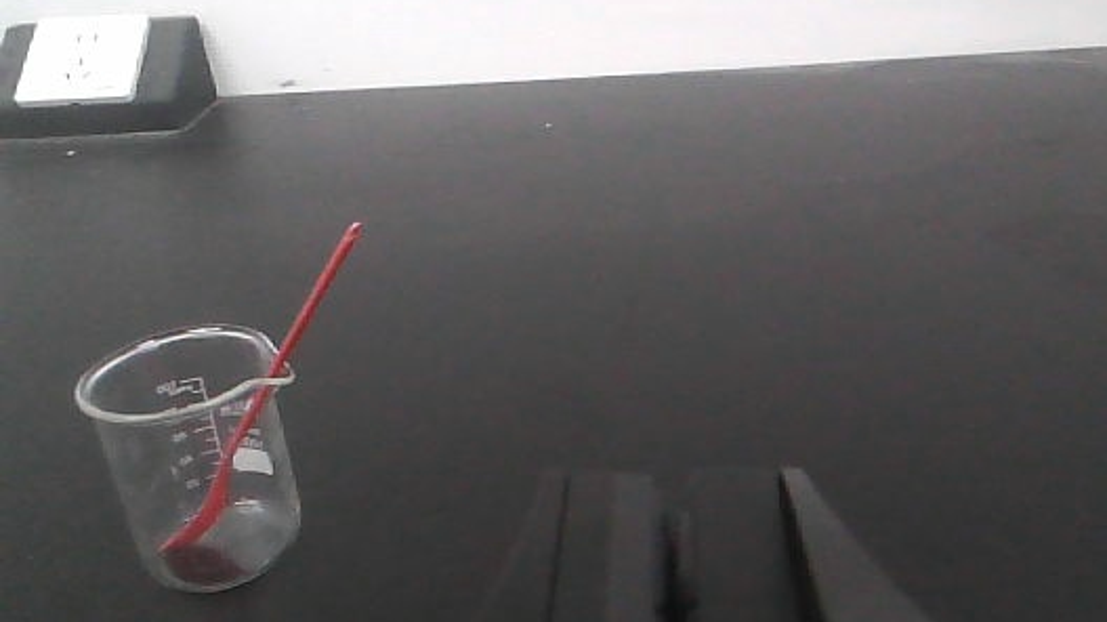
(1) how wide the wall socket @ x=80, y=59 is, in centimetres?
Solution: 8.6 centimetres.
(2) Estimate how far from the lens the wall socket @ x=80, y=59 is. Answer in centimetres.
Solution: 80.7 centimetres.
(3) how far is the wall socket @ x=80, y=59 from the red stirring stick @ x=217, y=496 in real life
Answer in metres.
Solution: 0.613 metres.
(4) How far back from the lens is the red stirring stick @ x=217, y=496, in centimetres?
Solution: 33.4 centimetres.
